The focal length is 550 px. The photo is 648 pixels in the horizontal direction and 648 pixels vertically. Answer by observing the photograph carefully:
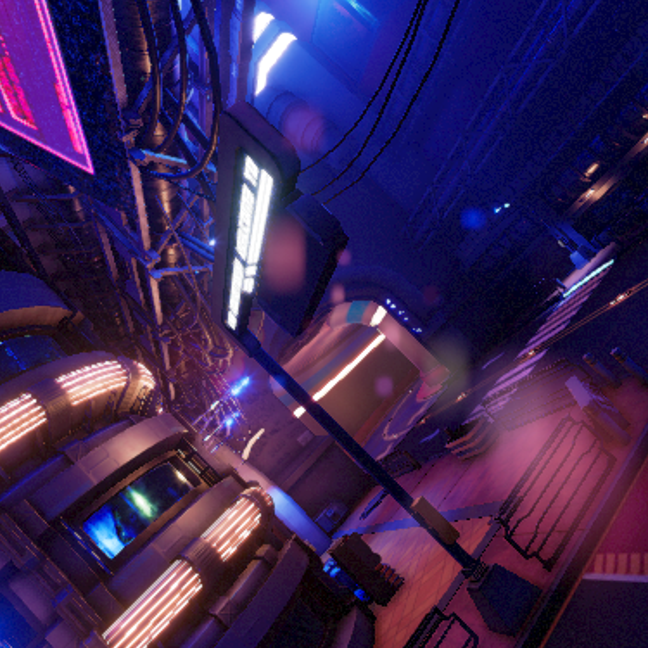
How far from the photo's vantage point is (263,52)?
44.5 meters

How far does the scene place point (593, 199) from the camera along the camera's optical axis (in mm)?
29850

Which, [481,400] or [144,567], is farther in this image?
[481,400]

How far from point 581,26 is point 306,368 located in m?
49.9

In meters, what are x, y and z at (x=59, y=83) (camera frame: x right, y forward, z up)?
(-4.51, 9.78, 4.15)

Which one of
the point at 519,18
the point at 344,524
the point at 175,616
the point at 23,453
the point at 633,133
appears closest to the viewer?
the point at 175,616

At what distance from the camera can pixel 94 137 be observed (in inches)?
422

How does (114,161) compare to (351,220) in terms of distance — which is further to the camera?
(351,220)

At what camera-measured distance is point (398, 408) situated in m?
65.8

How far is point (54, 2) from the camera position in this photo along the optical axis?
8166mm

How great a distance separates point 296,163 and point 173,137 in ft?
18.6

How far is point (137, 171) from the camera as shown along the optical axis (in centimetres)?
1146

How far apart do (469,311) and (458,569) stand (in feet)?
97.1

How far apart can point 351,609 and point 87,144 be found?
12.6 metres

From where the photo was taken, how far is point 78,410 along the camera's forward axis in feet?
42.0

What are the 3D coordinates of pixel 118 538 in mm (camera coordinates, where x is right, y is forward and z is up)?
(-4398, 12410, -4620)

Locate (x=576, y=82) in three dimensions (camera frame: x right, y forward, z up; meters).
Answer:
(12.62, 26.47, 12.07)

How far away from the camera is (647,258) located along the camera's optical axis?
21544 millimetres

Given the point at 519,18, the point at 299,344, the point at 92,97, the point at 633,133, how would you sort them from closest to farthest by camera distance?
the point at 92,97 → the point at 633,133 → the point at 519,18 → the point at 299,344

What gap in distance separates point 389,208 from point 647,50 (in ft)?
79.1

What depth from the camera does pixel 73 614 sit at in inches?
424

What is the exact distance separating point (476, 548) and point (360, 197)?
33758mm
